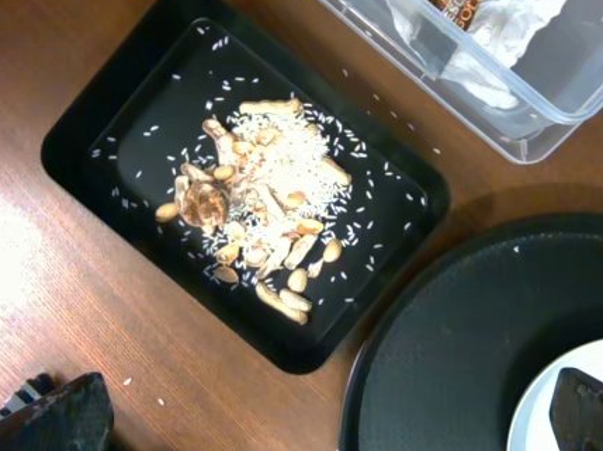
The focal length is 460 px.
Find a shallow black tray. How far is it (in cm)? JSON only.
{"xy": [191, 48], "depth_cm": 38.0}
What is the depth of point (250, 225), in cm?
37.5
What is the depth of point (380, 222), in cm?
37.5
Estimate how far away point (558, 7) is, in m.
0.364
